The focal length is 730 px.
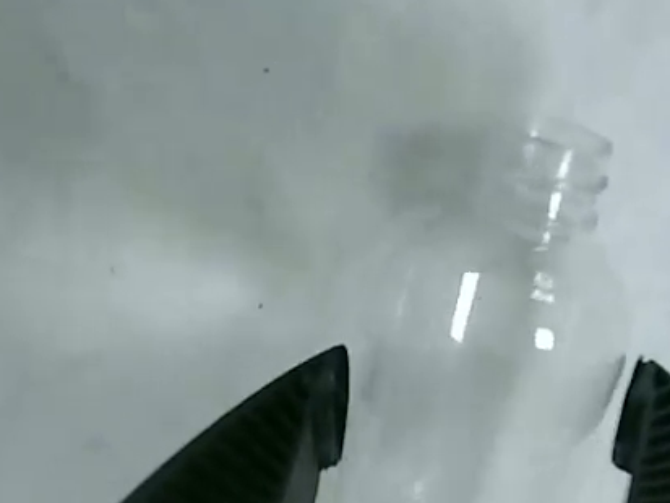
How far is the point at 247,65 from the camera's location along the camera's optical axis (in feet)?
0.43

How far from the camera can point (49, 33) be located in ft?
0.43

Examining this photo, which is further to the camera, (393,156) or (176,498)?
(393,156)

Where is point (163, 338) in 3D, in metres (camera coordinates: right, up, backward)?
(-0.034, -0.017, -0.150)

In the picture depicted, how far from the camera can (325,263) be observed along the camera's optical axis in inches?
5.57

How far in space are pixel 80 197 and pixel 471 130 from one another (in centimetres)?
7.3

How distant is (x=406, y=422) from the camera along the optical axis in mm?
148

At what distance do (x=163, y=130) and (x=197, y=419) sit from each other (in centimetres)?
6.0

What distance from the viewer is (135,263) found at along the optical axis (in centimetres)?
14.5

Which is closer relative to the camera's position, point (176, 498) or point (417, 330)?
point (176, 498)

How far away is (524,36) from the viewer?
12.5cm

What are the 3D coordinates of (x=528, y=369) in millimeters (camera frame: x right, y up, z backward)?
(39, -24, -143)

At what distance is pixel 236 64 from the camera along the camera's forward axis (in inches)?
5.15

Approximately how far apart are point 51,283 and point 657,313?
119 mm

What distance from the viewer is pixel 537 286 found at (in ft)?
0.46

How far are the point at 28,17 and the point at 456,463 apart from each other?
11.4 cm
